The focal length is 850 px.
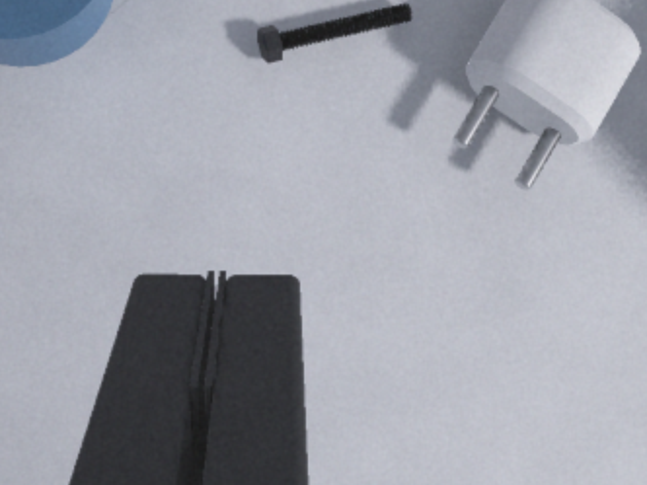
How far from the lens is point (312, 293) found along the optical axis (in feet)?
0.702

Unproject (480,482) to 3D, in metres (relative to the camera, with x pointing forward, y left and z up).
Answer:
(0.224, -0.040, -0.061)

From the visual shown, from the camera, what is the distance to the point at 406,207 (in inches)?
8.64

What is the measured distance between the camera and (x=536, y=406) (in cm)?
22.7

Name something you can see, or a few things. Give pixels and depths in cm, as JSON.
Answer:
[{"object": "plug", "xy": [548, 67], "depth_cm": 20.3}, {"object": "bolt", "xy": [328, 30], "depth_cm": 20.9}]

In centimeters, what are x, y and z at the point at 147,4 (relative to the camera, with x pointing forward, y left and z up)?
(20.5, 4.3, 5.8)

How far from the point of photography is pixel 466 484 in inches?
8.77

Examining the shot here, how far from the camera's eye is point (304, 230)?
0.701ft

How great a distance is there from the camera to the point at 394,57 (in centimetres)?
21.9

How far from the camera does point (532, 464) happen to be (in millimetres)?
227

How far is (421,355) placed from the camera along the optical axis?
0.220m
